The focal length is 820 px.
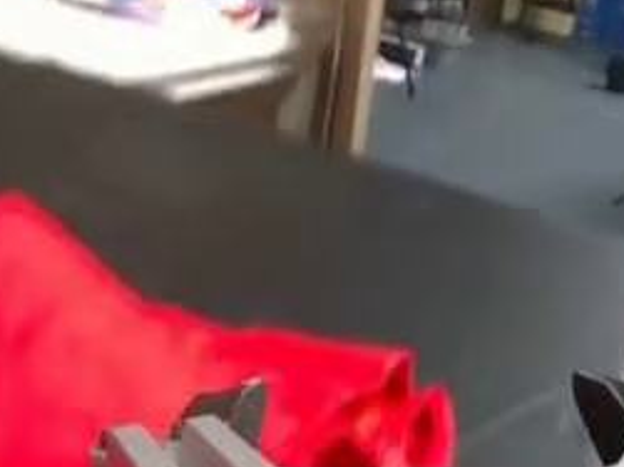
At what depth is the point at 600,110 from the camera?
4680mm

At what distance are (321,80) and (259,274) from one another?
0.937m

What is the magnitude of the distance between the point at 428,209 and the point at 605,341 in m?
0.149

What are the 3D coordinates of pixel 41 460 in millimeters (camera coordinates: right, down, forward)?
(-81, 69, 259)

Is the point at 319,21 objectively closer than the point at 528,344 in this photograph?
No

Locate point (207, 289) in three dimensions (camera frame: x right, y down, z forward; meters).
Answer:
(-0.046, 0.025, 0.376)

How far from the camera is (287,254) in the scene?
42.5 centimetres

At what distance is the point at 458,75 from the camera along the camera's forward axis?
461.5cm

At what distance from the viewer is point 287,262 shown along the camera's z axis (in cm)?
41.7

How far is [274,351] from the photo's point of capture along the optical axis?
1.013ft

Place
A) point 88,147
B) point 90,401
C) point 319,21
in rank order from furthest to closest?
point 319,21, point 88,147, point 90,401

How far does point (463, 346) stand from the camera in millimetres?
380

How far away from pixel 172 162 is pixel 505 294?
0.210 meters

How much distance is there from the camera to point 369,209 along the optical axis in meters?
0.497

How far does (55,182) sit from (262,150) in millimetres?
153

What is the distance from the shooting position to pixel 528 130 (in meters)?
3.912

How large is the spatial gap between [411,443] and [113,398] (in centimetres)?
10.1

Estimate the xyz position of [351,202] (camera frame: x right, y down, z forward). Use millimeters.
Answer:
(25, -19, 503)

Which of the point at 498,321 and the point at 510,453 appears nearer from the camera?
the point at 510,453

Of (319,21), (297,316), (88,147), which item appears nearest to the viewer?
(297,316)

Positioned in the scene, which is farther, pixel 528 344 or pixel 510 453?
pixel 528 344

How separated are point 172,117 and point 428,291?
237mm

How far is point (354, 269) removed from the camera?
1.390ft
